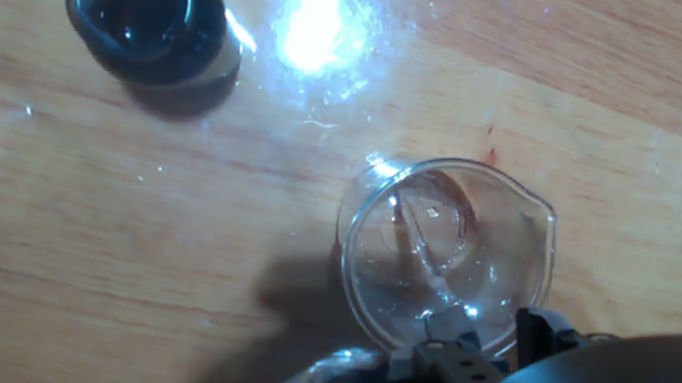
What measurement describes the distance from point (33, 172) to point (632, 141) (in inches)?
12.09

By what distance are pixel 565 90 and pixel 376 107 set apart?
4.00 inches

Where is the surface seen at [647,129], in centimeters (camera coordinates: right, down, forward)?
(16.5, -3.3, 35.3)

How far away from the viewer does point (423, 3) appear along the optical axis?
1.117 feet

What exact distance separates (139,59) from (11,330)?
7.07 inches

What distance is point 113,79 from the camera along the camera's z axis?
336mm

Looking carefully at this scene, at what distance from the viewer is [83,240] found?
1.118 feet

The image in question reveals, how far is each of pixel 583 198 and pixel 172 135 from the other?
0.712 ft

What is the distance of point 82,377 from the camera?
1.136 feet

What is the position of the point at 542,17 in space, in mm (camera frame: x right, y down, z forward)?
(105, -92, 344)

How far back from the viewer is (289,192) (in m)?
0.345

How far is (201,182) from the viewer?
34.2 centimetres

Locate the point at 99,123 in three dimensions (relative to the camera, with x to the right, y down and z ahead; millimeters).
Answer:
(-118, -34, 337)

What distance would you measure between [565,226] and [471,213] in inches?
2.11

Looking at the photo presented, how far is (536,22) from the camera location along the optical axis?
0.345 m

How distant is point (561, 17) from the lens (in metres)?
0.345

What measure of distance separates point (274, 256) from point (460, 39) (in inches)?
5.83

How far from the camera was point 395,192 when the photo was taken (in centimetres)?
34.3
